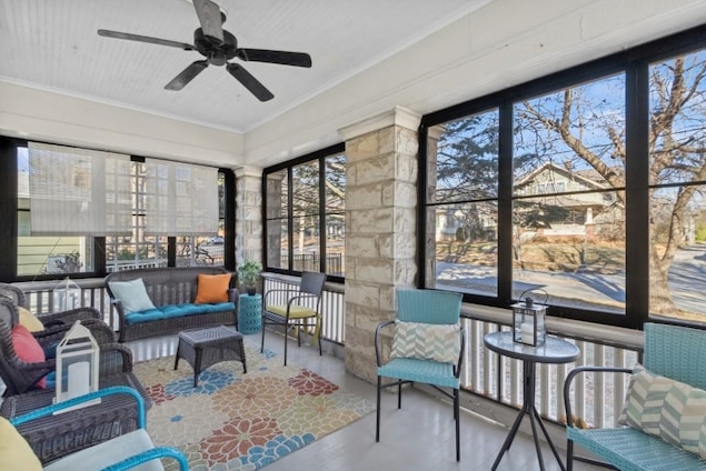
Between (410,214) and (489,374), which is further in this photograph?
(410,214)

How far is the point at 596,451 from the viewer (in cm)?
147

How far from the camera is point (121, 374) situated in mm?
2172

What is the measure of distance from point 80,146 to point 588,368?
217 inches

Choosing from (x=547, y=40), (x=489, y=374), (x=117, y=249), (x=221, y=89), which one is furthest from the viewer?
(x=117, y=249)

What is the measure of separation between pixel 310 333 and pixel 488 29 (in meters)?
3.64

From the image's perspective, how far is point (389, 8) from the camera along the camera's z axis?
250 cm

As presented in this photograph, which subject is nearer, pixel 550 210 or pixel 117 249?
pixel 550 210

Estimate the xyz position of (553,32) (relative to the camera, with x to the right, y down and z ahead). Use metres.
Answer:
(1.25, -1.27, 2.13)

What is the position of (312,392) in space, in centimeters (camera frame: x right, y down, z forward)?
(-35, 137, 295)

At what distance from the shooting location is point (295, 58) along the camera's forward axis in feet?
7.80

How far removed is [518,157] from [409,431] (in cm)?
217

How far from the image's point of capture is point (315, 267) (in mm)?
4581

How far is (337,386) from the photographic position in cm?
309

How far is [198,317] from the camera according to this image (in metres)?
4.52

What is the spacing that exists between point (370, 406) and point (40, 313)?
4063 millimetres

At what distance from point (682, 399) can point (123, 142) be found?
5536 mm

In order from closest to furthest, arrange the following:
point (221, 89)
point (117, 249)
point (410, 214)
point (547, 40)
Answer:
point (547, 40) < point (410, 214) < point (221, 89) < point (117, 249)

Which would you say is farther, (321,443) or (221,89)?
(221,89)

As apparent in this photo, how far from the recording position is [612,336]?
2060 millimetres

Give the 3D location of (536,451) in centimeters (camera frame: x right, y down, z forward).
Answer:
(109, 128, 201)

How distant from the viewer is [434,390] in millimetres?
2876

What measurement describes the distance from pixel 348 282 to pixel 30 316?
269cm
